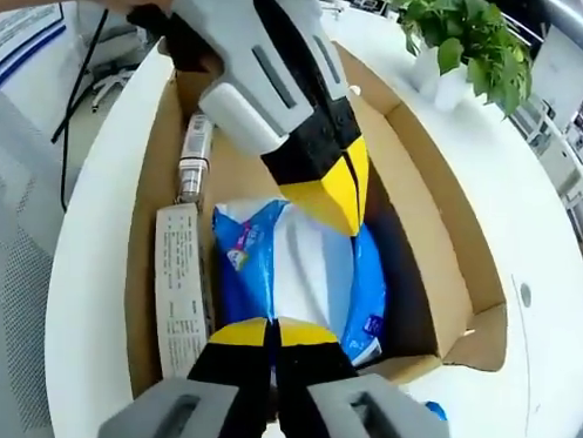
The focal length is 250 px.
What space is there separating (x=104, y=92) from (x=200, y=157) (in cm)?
199.9

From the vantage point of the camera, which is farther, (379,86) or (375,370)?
(379,86)

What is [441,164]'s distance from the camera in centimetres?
25.9

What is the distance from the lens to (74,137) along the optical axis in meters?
1.17

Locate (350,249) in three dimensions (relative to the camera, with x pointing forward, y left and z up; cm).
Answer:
(15.7, -3.8, -2.0)

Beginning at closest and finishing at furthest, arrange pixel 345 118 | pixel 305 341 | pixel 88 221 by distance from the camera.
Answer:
pixel 305 341 → pixel 345 118 → pixel 88 221

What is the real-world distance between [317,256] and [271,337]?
0.205ft

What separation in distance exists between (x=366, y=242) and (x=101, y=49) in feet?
7.14

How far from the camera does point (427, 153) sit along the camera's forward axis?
0.902ft

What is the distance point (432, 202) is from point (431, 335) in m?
0.19

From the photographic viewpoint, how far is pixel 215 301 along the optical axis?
16.0 centimetres

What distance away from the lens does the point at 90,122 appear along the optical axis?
126.4cm

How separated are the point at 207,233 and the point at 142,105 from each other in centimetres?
25.3

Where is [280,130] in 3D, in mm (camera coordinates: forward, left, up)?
(80, 3, 30)

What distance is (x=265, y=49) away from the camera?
0.07 metres

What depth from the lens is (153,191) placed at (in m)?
0.15

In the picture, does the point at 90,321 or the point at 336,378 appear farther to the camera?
the point at 90,321

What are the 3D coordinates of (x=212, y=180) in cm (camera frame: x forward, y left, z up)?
(23.9, 7.9, 3.9)

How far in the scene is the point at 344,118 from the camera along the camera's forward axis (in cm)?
10.8

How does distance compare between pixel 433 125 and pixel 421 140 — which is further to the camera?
pixel 433 125

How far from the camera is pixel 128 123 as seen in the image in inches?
10.61

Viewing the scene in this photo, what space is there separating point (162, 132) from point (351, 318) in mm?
194

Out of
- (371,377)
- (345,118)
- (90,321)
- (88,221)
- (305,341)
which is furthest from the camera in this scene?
(88,221)
